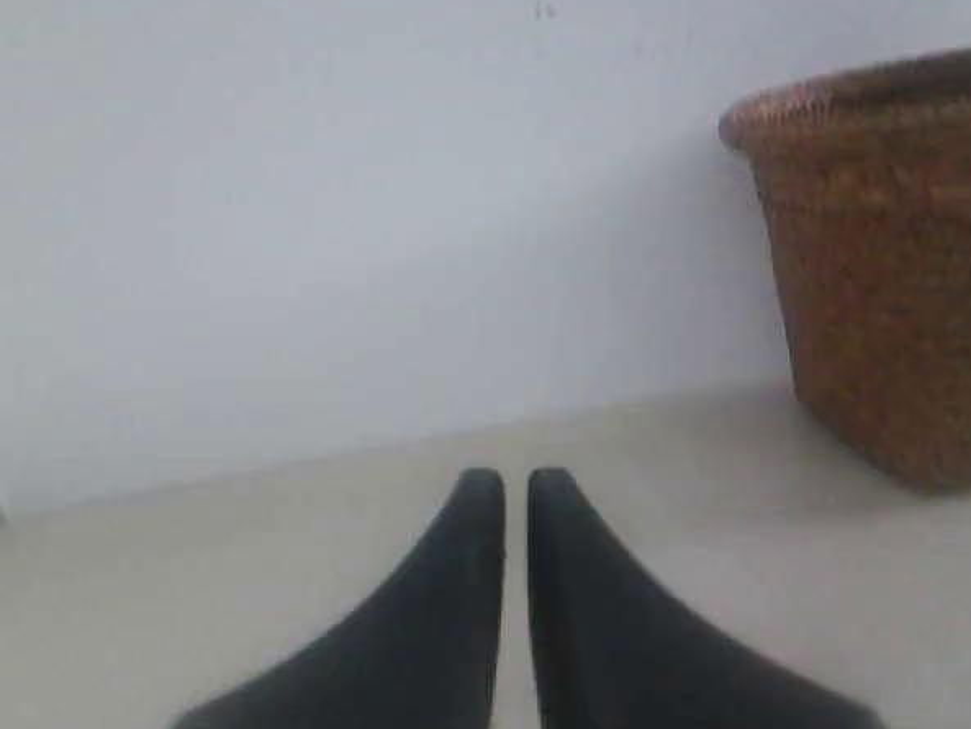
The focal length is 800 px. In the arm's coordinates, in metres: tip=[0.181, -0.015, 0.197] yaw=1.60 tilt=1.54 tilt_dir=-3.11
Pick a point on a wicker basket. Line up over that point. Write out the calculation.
Wicker basket: pixel (919, 277)
Going straight down, the gripper lands: below the picture
Offset right in the picture: about 0.212 m
Offset up in the picture: about 0.342 m
Picture right, in the arm's axes = (cos(yaw), sin(yaw)) = (cos(1.60), sin(1.60)) = (-0.029, 1.000)
Picture up, in the arm's axes = (-sin(yaw), cos(yaw)) = (-1.000, -0.029)
Move = offset right * picture right + offset up * picture up = 0.212 * (-0.029, 1.000) + 0.342 * (-1.000, -0.029) = (-0.348, 0.202) m
Goal = tip + move = (0.181, -0.015) + (-0.348, 0.202) = (-0.167, 0.187) m
Length of the move = sqrt((-0.348)^2 + 0.202^2) = 0.402 m
Already lined up (within 0.02 m)? 0.402 >= 0.02, so no
